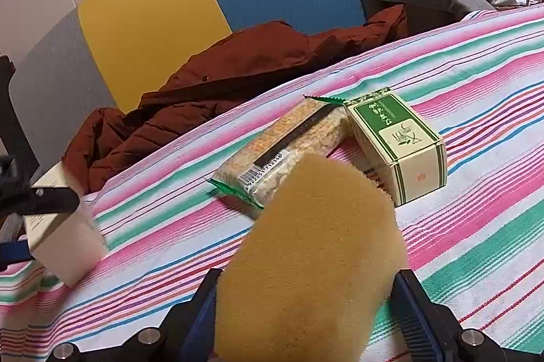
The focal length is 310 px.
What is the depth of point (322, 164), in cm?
11.4
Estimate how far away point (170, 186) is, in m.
0.239
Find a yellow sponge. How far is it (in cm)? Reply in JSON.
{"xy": [307, 282], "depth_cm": 9.3}
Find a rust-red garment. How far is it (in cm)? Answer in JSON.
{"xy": [259, 58], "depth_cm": 39.9}
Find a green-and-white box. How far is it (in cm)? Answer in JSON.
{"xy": [406, 151], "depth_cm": 13.8}
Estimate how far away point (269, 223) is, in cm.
10.8
